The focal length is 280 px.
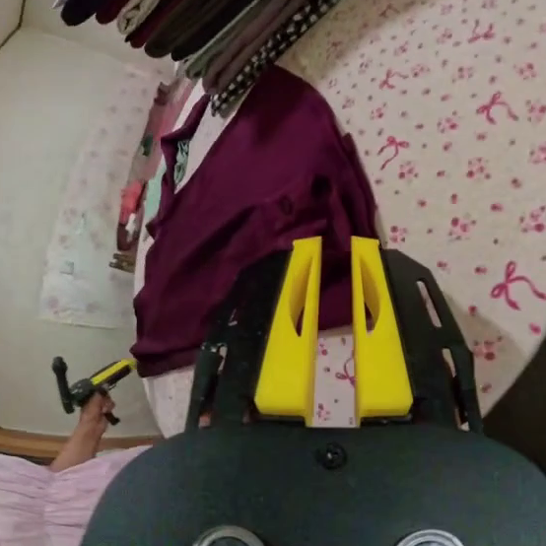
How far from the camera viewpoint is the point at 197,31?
1.128 feet

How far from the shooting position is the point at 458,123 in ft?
0.478

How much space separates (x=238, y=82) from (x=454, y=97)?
0.428m

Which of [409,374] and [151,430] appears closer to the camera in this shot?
[409,374]

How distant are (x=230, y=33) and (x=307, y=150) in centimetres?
31.6

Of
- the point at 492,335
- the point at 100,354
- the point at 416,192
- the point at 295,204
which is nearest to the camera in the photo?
the point at 492,335

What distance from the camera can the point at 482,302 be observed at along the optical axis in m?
0.129

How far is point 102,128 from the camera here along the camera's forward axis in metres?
2.045

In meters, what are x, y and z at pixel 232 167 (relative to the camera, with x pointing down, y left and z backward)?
(-0.166, 0.070, -0.421)

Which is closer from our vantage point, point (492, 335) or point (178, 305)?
point (492, 335)

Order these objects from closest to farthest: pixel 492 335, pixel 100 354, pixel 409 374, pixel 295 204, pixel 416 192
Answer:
pixel 409 374, pixel 492 335, pixel 416 192, pixel 295 204, pixel 100 354

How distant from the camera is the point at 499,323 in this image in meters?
0.120

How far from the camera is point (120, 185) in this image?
209.1cm

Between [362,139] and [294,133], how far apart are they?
0.105 metres

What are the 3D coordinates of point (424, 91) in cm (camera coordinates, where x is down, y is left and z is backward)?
(-14.8, -11.8, -16.9)

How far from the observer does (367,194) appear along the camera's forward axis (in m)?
0.203

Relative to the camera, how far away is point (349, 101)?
0.783 feet

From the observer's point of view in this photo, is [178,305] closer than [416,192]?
No

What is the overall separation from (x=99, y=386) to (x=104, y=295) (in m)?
1.583

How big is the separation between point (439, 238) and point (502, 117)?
0.317 feet

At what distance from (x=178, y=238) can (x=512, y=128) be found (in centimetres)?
56.4

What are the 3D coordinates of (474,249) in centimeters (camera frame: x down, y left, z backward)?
(-1.2, -12.0, -13.6)

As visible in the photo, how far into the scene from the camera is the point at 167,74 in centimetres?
238.3
